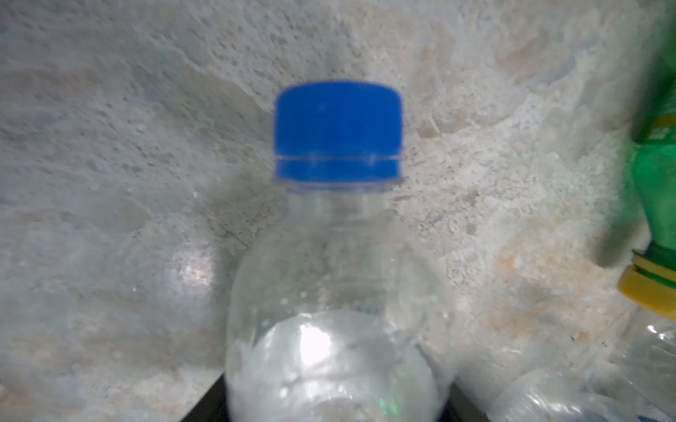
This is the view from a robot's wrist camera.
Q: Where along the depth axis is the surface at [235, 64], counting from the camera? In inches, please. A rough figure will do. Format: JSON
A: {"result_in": 3}
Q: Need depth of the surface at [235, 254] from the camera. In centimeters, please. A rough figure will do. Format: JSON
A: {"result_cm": 9}
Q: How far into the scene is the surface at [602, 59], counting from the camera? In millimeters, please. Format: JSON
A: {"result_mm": 98}
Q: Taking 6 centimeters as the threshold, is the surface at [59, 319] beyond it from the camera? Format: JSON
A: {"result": true}
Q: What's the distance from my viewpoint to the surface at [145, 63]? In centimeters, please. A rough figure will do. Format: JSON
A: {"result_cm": 7}
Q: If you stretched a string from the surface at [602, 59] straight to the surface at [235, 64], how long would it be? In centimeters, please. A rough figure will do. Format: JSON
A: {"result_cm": 14}
